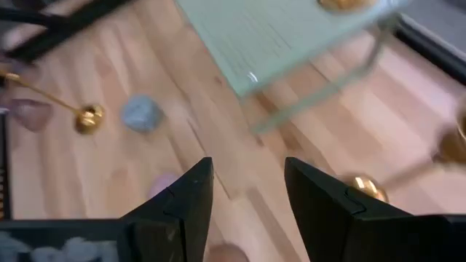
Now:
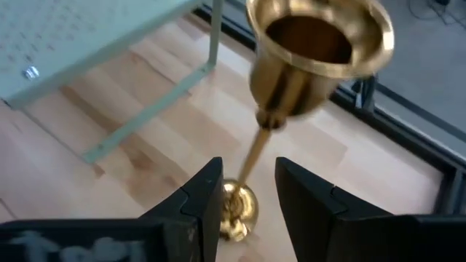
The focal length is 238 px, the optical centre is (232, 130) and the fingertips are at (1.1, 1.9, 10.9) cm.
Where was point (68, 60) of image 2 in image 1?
[273, 70]
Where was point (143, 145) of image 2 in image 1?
[294, 131]
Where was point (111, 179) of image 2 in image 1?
[268, 151]
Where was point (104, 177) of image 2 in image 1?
[263, 148]
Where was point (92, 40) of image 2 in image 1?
[289, 54]
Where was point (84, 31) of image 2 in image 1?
[285, 47]
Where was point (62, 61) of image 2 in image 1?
[270, 70]
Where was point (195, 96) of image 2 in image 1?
[347, 97]
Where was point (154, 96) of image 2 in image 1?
[309, 90]
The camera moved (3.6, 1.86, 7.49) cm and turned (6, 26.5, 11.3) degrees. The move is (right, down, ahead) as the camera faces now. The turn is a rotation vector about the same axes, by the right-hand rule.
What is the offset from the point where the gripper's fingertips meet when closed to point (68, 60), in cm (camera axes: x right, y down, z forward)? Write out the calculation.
Match in image 1: (273, 70)
Lens distortion: small
Corrected for the turn = (273, 70) rotated by (-6, -26.5, -11.3) degrees = (151, 99)
Disparity in x = 151 - 68 = 83 px
Pixels from centre = 151 - 232 = -81 px
Depth = (focal length * move right - pixels from centre * move ahead) / disparity = (238 * 3.6 - (-81) * 7.49) / 83 = (856.8 - (-606.69)) / 83 = 1463.49 / 83 = 17.6 cm
Right of the camera ≈ -12.3 cm
Down from the camera ≈ -5.2 cm
Offset = (right, down, depth) - fingertips = (-12.3, -5.2, 17.6) - (1.1, 1.9, 10.9) = (-13.4, -7.1, 6.7) cm
If I closed now, would that point be between the fingertips? no
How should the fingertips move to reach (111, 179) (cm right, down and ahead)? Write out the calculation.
Match in image 1: (268, 151)
Lens distortion: small
Corrected for the turn = (268, 151) rotated by (-6, -26.5, -11.3) degrees = (162, 181)
Disparity in x = 162 - 111 = 51 px
Pixels from centre = 162 - 232 = -70 px
Depth = (focal length * move right - pixels from centre * move ahead) / disparity = (238 * 3.6 - (-70) * 7.49) / 51 = (856.8 - (-524.3)) / 51 = 1381.1 / 51 = 27.1 cm
Right of the camera = (x - centre x) * depth / focal length = (111 - 232) * 27.1 / 238 = -13.8 cm
Down from the camera = (y - centre y) * depth / focal length = (179 - 130) * 27.1 / 238 = 5.6 cm
Offset = (right, down, depth) - fingertips = (-13.8, 5.6, 27.1) - (1.1, 1.9, 10.9) = (-14.9, 3.7, 16.2) cm
If I closed now, would that point be between the fingertips? no
